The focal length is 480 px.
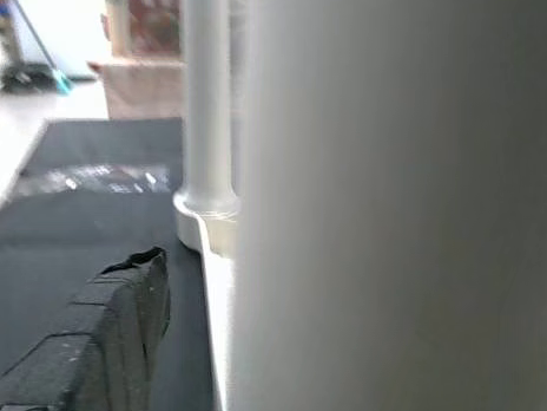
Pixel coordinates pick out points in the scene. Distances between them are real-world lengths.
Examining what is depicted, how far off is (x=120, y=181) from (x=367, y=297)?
492 mm

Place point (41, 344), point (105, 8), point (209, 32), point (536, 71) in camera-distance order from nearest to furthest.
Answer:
point (536, 71)
point (41, 344)
point (209, 32)
point (105, 8)

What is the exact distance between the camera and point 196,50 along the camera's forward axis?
34.7cm

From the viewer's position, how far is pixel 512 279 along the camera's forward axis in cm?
5.1

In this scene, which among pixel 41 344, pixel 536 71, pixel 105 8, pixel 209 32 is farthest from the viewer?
pixel 105 8

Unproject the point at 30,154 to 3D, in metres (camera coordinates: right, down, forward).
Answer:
(-0.296, -0.062, 0.572)

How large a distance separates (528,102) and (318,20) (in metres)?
0.026

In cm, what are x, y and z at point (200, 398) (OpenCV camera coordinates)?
(-4.2, 11.3, 27.3)

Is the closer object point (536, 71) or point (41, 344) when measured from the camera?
point (536, 71)

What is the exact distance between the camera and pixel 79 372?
0.062 m

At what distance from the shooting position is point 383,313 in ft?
0.181

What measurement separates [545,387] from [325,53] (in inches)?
1.97

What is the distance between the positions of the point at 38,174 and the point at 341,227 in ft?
1.766

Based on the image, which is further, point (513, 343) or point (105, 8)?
point (105, 8)

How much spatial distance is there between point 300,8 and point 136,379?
65 millimetres

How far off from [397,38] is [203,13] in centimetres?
31.7

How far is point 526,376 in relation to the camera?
0.058 meters

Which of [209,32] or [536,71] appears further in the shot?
[209,32]

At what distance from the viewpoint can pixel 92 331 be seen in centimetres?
6.8

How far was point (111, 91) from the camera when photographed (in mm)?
1109

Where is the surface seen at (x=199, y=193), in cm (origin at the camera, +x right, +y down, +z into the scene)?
(-6.0, -1.0, 38.8)

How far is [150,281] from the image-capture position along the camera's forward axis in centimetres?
9.4

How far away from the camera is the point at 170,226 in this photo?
0.438 meters
